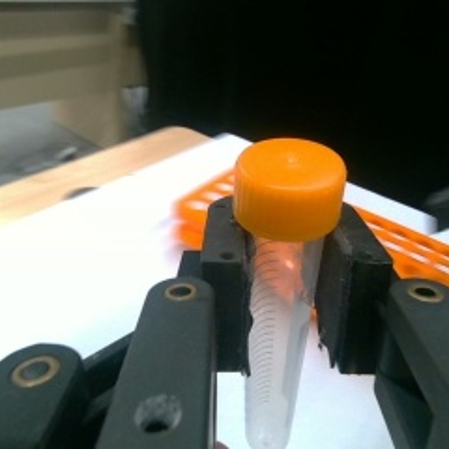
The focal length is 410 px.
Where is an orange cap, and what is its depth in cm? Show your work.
Position in the image: (289, 182)
Edges: (234, 189), (343, 189)
Size in the image = 343 − 234 = 109 px
Actual size ≈ 2.3 cm
Depth = focal length × actual size / size in the image = 410 × 2.3 / 109 = 8.7 cm
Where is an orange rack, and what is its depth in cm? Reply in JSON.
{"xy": [429, 259], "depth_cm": 34.0}
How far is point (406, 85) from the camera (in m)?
0.982
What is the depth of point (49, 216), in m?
0.399
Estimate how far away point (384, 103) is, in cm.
103.6
